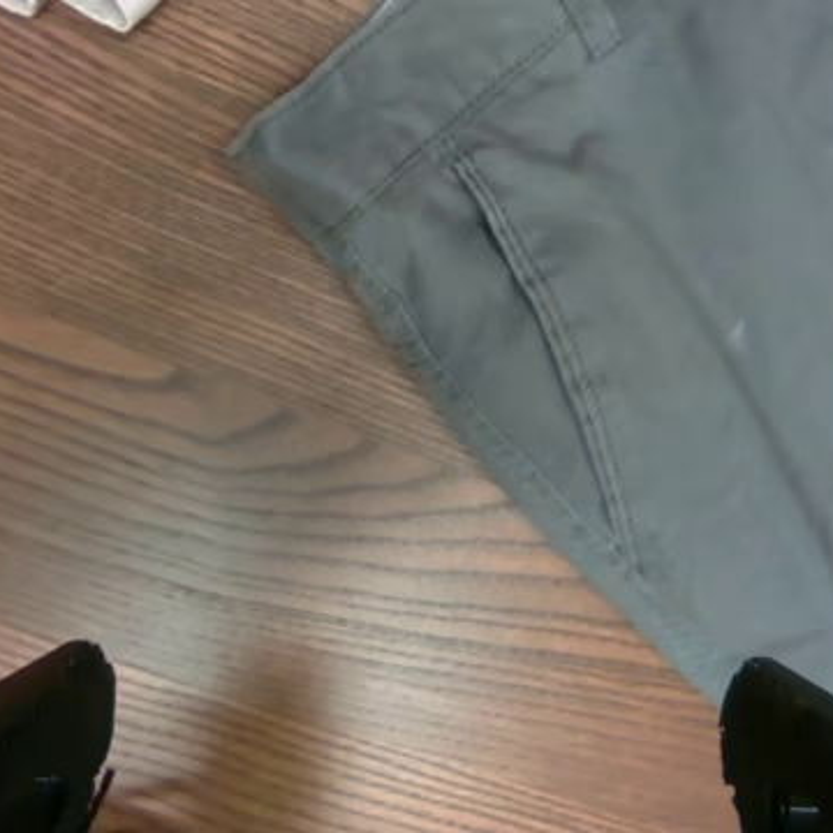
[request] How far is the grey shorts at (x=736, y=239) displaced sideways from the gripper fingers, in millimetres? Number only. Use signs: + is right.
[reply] 108
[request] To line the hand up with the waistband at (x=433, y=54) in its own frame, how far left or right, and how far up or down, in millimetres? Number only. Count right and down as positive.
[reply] 3, -71
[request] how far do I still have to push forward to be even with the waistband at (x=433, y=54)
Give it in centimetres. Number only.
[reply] 19
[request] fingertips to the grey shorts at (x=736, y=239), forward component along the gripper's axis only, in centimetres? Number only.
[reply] 19
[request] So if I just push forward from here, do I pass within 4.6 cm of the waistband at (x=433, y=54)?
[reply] nope
